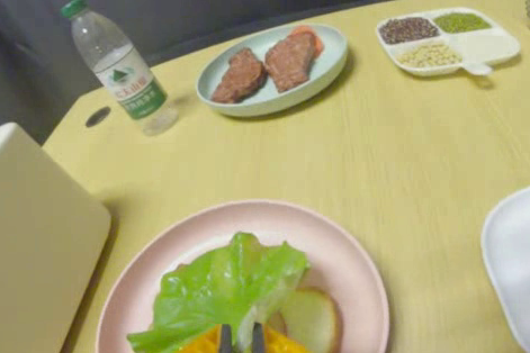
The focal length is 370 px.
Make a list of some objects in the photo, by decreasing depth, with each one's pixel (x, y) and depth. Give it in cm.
cooked meat piece: [244, 75]; 47.9 cm
cooked meat piece: [288, 62]; 45.7 cm
white divided tray: [493, 45]; 33.0 cm

